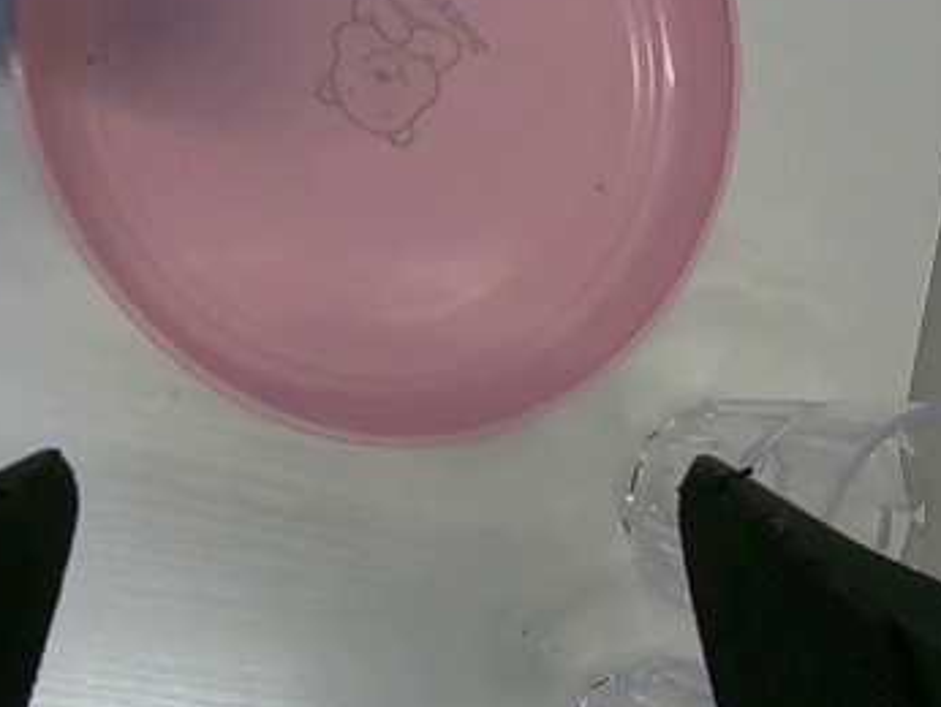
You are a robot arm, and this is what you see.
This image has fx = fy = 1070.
the cups near [828, 485] side relative to gripper (left/right): right
end effector to the cups near [828, 485] axial (cm): 5.8
fingertip-to-pink plate near [373, 53] lateral offset (cm): left by 0.7
the pink plate near [373, 53] forward separation from the gripper tips along the gripper's axis (cm): 16.1
